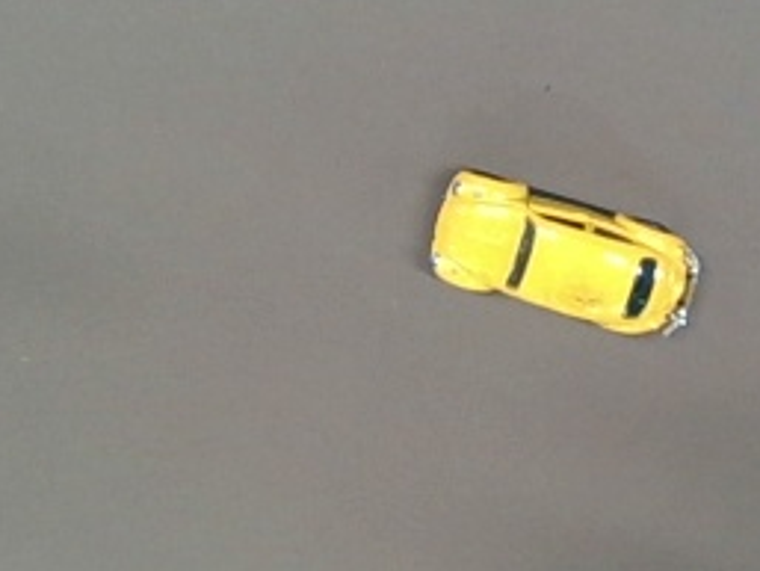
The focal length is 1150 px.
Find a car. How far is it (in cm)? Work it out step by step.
Pixel: (566, 249)
Edge pixels: (437, 220), (693, 293)
Size in pixels = √((693 - 437)² + (293 - 220)²) = 266 px
Physical size ≈ 11.1 cm
Depth = focal length · physical size / size in pixels = 1150 · 11.1 / 266 = 48.0 cm
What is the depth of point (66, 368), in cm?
51.9
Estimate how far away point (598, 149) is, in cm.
48.0
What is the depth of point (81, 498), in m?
0.53
